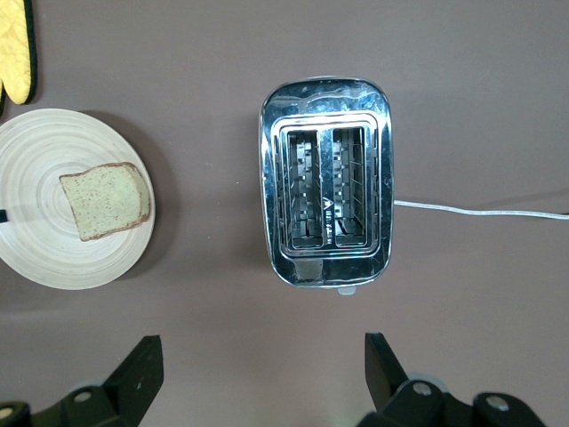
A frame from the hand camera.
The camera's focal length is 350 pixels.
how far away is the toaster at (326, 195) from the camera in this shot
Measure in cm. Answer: It's about 40.6 cm away.
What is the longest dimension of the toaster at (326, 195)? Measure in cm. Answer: It's 24.6 cm long.
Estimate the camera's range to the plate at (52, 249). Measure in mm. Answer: Somewhere near 606 mm.
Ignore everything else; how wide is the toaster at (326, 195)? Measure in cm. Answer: I'd say 15.3 cm.
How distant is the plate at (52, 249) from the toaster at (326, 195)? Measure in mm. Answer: About 512 mm, straight-line.
